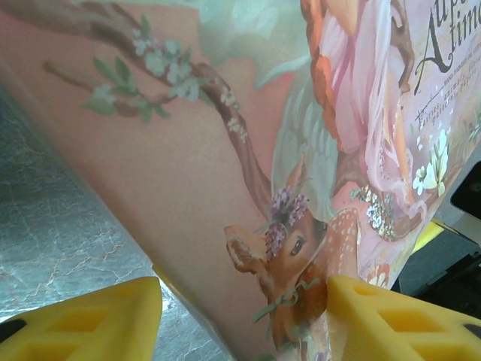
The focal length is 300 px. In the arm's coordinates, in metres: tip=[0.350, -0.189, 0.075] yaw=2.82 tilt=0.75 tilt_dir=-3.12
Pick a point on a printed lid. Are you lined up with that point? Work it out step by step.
Printed lid: at (248, 150)
Where the gripper would land if it went straight down: (240, 290)
Offset right in the image ~ -0.009 m (measured parallel to the ground, though from here the point appears right of the landing spot)
Offset up in the image ~ 0.046 m
Image right, in the arm's axes = (cos(yaw), sin(yaw)) = (cos(2.82), sin(2.82)) = (-0.949, 0.316)
Image up, in the arm's axes = (-sin(yaw), cos(yaw)) = (-0.316, -0.949)
Move = offset right * image right + offset up * image up = -0.009 * (-0.949, 0.316) + 0.046 * (-0.316, -0.949) = (-0.006, -0.046) m
Goal = tip + move = (0.350, -0.189) + (-0.006, -0.046) = (0.344, -0.235) m
Length of the move = sqrt((-0.006)**2 + (-0.046)**2) = 0.046 m
Lined up (within 0.02 m)? 0.046 >= 0.02, so no
